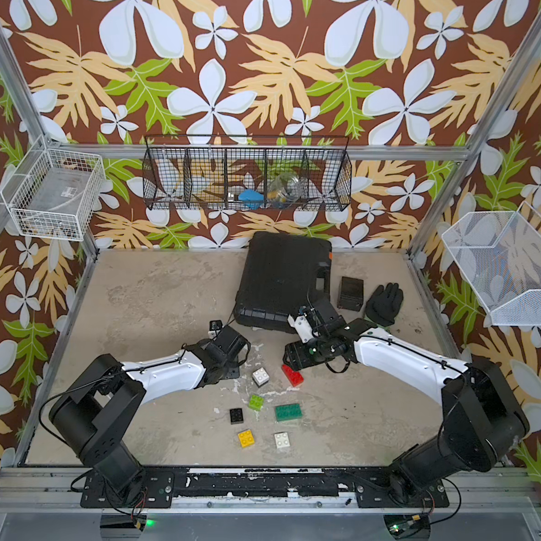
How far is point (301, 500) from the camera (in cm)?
74.7
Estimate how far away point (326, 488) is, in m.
0.77
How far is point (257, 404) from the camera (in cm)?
86.5
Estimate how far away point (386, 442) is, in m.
0.82
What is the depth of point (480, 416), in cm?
44.7
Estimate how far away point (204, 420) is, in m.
0.86
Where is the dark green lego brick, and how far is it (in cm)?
(286, 411), 85.5 cm
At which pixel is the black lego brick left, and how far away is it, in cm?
(236, 414), 84.4 cm
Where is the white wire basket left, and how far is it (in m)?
(57, 194), 0.873 m
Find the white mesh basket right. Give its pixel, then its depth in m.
(501, 256), 0.849 m
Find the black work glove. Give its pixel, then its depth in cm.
(382, 307), 105.7 cm
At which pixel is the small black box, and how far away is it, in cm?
(351, 297), 104.6 cm
